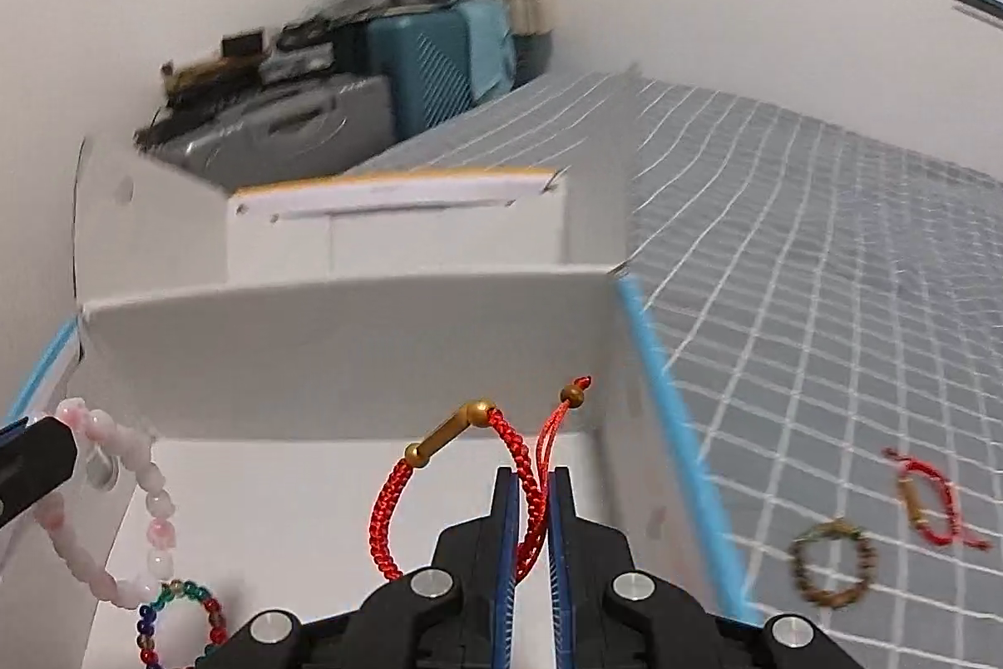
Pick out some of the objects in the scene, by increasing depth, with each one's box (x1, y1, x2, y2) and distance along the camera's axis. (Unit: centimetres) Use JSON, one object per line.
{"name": "brown bead bracelet", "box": [789, 518, 877, 609], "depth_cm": 26.5}
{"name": "gray suitcase", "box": [151, 75, 395, 192], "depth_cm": 76.7}

